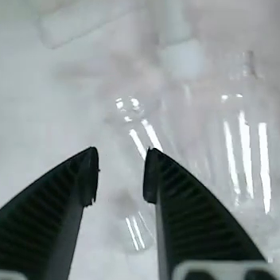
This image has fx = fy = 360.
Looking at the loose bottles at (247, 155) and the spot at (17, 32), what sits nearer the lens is the spot at (17, 32).
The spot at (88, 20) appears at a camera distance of 0.198 m.
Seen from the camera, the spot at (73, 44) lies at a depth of 0.202 m.
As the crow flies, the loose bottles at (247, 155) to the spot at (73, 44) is 0.137 m.
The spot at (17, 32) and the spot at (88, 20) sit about 0.040 m from each other.
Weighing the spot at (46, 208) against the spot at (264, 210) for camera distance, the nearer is the spot at (46, 208).
